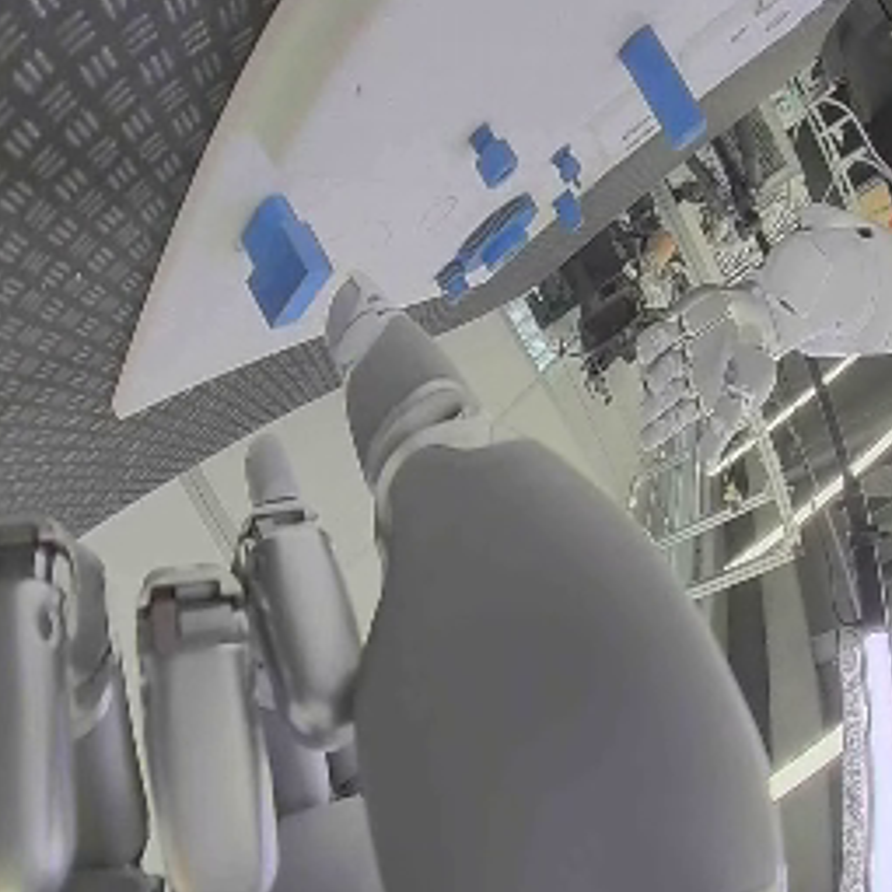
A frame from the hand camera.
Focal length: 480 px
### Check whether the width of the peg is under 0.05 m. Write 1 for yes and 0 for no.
1

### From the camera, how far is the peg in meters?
Looking through the camera, the peg is about 0.122 m away.

